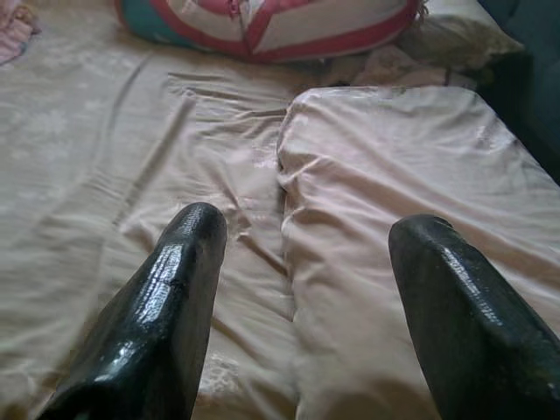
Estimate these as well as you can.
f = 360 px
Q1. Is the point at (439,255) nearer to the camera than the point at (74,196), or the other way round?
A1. In this photo, of the point at (74,196) and the point at (439,255), the one closer to the camera is the point at (439,255).

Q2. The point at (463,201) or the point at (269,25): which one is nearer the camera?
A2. Between the point at (269,25) and the point at (463,201), the nearer to the camera turns out to be the point at (463,201).

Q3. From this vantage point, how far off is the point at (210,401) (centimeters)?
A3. Looking through the camera, the point at (210,401) is about 34.9 centimeters away.

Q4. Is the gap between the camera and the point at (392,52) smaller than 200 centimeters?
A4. Yes

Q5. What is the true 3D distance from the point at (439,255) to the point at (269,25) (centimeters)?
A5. The point at (269,25) lies at a distance from the point at (439,255) of about 90.9 centimeters.

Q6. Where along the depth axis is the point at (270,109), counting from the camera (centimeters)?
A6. The point at (270,109) lies at roughly 79.5 centimeters from the camera.

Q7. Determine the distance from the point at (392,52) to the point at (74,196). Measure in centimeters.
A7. The point at (392,52) and the point at (74,196) sit about 73.7 centimeters from each other.

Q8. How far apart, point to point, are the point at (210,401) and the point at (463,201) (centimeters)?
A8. A straight line from the point at (210,401) to the point at (463,201) would be 36.7 centimeters long.

